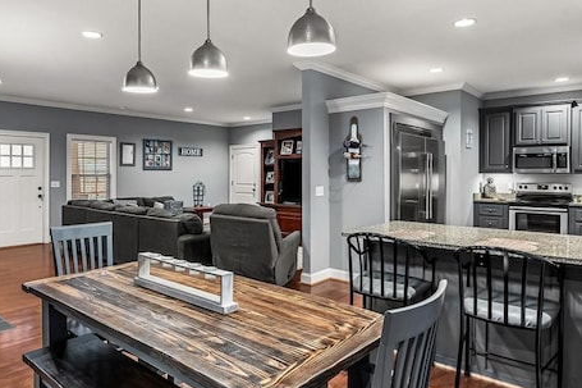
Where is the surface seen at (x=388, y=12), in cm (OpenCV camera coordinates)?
(78, -147, 326)

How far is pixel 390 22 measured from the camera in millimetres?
3501

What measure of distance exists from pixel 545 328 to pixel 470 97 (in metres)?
4.82

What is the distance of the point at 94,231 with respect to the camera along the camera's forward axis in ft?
8.72

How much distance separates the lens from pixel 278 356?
1.27 meters

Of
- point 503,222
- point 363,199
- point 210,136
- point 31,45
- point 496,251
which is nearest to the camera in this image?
point 496,251

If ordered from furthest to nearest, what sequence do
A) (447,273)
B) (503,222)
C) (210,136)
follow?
(210,136) > (503,222) > (447,273)

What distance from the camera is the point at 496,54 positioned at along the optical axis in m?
4.50

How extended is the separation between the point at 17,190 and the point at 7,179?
0.78 feet

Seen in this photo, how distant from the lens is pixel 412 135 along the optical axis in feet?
16.8

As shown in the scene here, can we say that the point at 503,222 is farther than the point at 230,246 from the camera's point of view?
Yes

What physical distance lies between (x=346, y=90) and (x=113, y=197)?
210 inches

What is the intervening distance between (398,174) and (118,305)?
3.88 meters

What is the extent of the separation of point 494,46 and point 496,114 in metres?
2.47

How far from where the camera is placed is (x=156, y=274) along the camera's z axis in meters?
2.14

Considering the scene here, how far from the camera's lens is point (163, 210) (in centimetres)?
510

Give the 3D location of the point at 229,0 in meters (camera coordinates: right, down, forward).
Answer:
(-0.47, -1.46, 2.97)

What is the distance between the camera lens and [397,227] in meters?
3.32

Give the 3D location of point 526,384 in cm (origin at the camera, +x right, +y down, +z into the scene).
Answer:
(142, 115, 266)

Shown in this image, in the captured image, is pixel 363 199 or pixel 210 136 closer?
pixel 363 199

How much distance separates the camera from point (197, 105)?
25.7 ft

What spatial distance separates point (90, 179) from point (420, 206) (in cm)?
612
